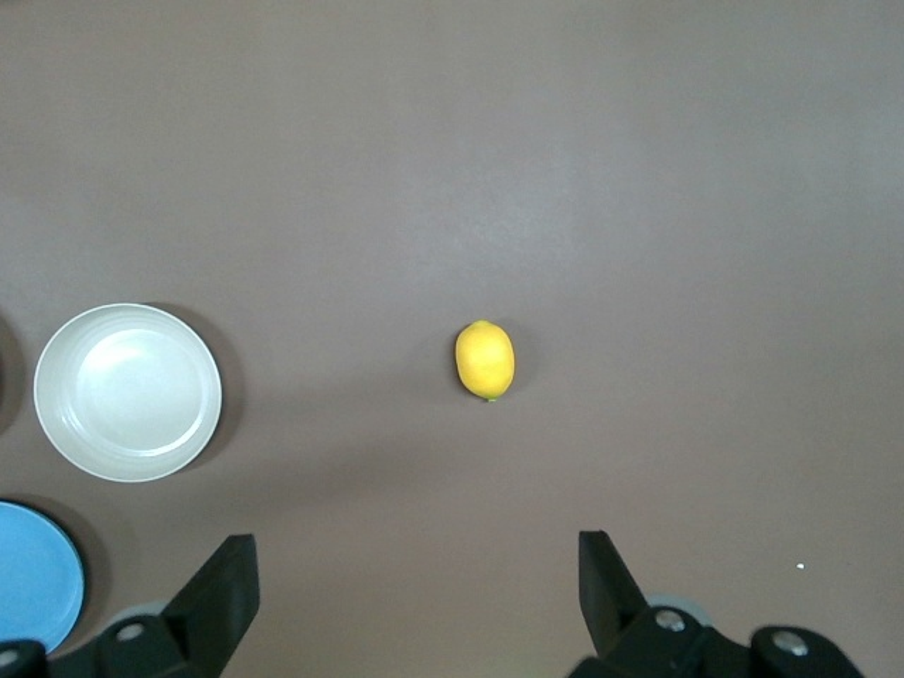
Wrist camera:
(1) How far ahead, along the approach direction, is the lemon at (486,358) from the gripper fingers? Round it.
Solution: About 42 centimetres along the axis.
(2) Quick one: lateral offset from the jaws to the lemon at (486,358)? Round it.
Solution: Maybe 5 centimetres right.
